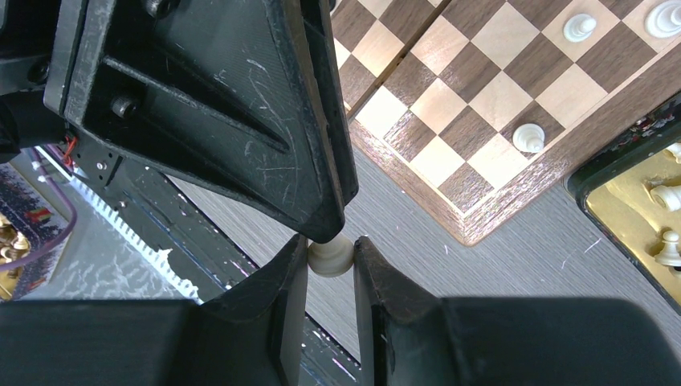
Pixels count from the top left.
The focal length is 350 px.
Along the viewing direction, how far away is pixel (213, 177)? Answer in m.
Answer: 0.104
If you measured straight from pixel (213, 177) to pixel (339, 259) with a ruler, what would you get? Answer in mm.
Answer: 55
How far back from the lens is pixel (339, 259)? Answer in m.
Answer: 0.132
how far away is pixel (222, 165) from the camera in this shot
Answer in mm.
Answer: 105
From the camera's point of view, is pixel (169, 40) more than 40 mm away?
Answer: yes
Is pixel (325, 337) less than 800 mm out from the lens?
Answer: yes
